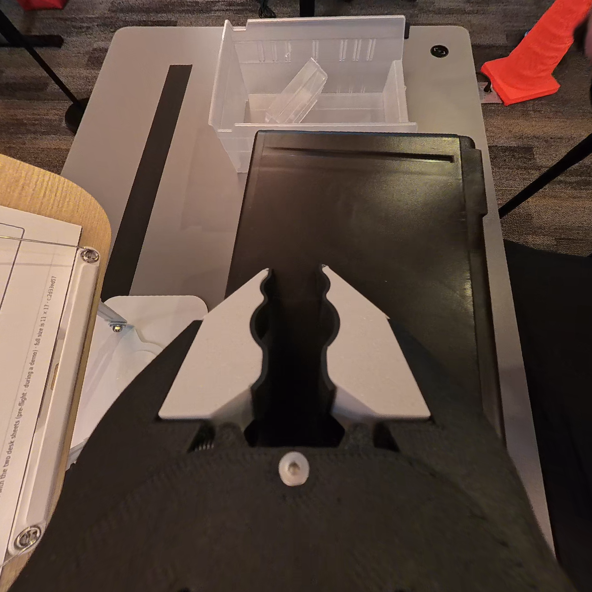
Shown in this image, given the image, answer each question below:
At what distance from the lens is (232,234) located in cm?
40.4

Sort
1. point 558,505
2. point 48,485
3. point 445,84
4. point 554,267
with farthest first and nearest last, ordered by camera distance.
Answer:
point 445,84
point 554,267
point 558,505
point 48,485

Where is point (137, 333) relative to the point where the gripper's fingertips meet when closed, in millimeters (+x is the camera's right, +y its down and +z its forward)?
(-230, 70, 207)

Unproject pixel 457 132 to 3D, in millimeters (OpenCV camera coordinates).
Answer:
(288, -292, 442)

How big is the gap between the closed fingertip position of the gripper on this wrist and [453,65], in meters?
0.629

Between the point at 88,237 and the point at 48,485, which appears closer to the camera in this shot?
the point at 48,485

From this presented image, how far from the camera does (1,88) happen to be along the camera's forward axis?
1482 mm

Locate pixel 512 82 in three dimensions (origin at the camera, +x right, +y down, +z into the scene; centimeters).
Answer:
(112.2, -110.7, 128.6)

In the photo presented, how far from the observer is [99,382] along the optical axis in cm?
34.3

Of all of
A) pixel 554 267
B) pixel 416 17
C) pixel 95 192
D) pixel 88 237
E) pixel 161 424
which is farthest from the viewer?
pixel 416 17

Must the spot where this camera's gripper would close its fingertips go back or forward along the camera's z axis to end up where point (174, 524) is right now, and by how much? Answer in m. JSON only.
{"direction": "back", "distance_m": 0.110}

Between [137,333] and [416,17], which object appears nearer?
[137,333]

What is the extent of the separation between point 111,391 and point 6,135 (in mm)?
1991

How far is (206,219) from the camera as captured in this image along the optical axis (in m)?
0.413

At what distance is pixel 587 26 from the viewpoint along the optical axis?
0.159m

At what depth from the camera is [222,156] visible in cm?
44.7

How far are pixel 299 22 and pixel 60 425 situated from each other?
0.585m

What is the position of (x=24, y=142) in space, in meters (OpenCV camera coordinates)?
(-1.490, -0.839, 1.362)

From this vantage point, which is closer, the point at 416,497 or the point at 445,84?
the point at 416,497

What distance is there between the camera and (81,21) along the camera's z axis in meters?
1.623

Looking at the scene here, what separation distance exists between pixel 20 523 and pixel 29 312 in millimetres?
135

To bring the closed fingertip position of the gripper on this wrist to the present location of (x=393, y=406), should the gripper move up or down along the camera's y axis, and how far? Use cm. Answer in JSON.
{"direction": "down", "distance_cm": 4.4}

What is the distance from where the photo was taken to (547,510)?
0.951 ft

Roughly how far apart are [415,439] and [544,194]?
1666mm

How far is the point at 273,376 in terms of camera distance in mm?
139

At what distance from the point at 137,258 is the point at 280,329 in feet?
1.185
